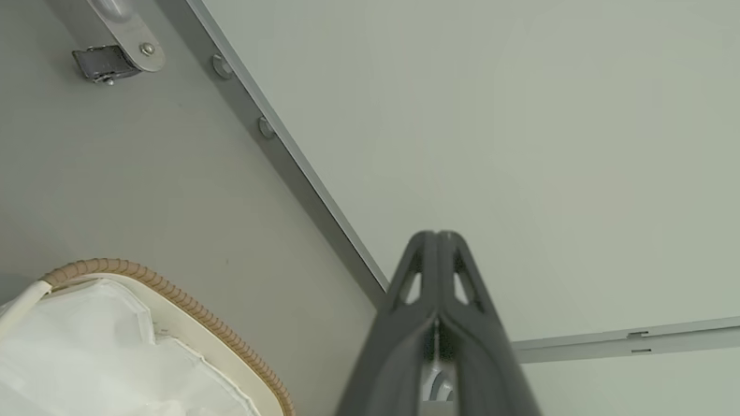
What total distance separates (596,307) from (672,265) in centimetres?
14.6

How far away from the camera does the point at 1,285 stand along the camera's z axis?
0.42m

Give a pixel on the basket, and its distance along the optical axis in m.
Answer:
(198, 309), 0.415 m

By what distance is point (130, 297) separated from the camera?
39.2 cm

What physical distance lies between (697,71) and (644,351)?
54.4 centimetres

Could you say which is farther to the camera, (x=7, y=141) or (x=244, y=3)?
(x=244, y=3)

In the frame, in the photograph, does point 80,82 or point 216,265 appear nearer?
point 80,82

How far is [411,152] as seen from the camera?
652 mm

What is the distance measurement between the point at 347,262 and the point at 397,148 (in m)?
0.31

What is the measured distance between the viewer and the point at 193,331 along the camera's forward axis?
42.9cm

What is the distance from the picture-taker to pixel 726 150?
51.4 cm

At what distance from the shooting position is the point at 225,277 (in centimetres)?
63.3

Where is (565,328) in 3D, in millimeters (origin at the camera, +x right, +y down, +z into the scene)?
(359, 222, 799)

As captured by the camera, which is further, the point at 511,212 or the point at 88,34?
the point at 511,212

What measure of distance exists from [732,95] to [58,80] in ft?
2.41

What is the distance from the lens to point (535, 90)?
0.55m

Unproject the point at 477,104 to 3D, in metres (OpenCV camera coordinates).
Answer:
(0.139, -0.134, 0.578)

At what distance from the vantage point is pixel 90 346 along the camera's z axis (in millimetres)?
408
